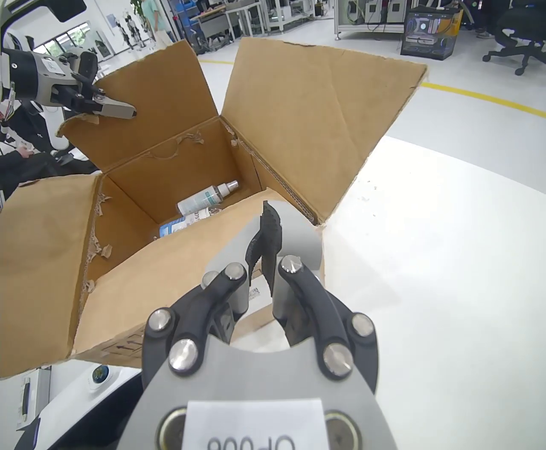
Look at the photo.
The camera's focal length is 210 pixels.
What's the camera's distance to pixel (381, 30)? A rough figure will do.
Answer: 239cm
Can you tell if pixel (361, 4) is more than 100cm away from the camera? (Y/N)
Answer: Y
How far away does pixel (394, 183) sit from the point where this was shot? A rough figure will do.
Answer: 37cm
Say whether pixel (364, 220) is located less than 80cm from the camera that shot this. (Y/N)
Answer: Y
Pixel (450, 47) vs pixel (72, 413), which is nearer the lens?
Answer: Pixel (72, 413)
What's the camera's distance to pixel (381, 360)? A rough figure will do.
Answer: 23cm
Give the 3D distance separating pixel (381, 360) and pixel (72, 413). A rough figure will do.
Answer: 79cm
